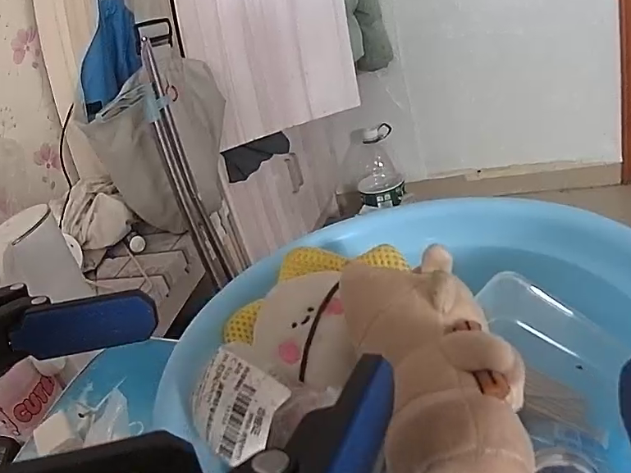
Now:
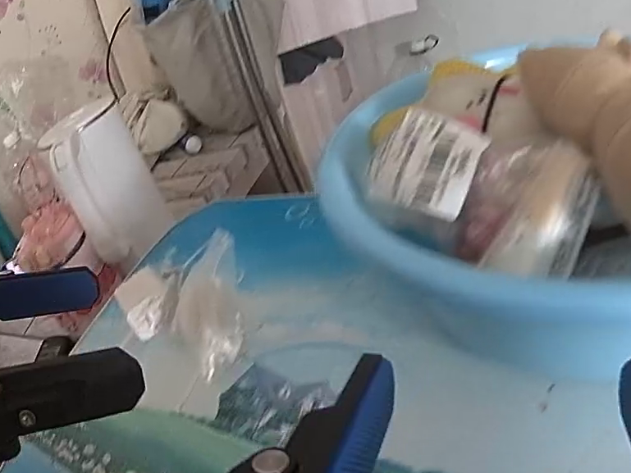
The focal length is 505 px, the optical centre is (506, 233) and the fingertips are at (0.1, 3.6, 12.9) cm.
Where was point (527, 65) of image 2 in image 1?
[346, 288]
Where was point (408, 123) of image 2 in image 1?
[220, 361]
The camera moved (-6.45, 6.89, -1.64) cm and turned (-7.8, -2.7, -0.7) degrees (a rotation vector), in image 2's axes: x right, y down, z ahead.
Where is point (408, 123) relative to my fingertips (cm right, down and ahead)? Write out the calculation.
Match in image 1: (220, 361)
Lens distortion: too large to triangulate
Depth ≈ 19.6 cm
Right of the camera ≈ -3.9 cm
Down from the camera ≈ -4.4 cm
Offset = (right, down, depth) - fingertips = (-3.9, -4.4, 19.6) - (0.1, 3.6, 12.9) = (-4.0, -8.0, 6.7) cm
If I closed now, would that point be between the fingertips? no
